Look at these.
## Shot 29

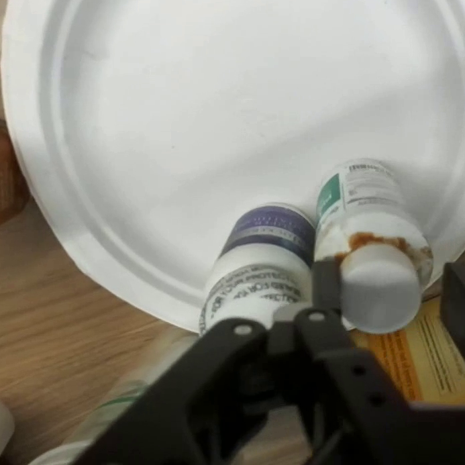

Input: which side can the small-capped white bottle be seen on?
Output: right
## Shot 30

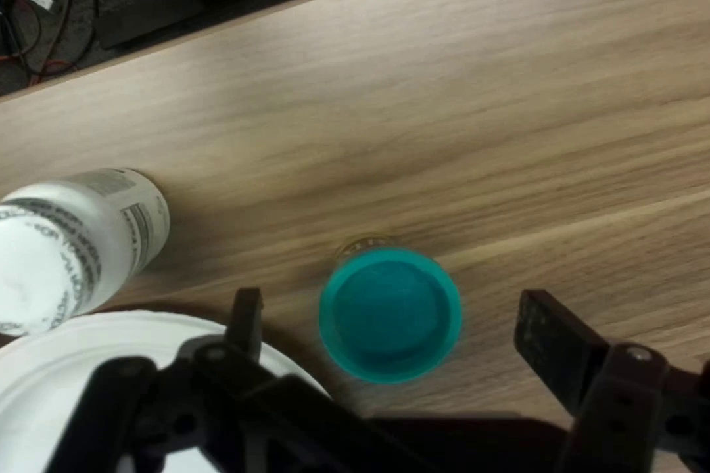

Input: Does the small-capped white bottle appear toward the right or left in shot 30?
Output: left
